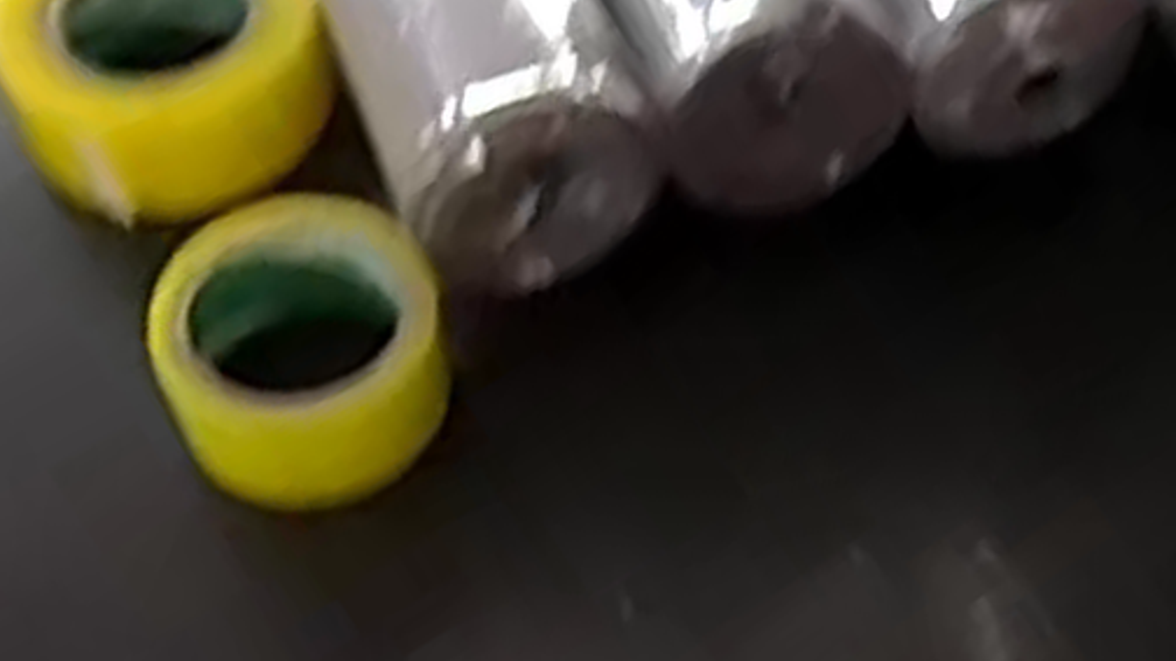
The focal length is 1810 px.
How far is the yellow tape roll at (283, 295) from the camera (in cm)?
64.0
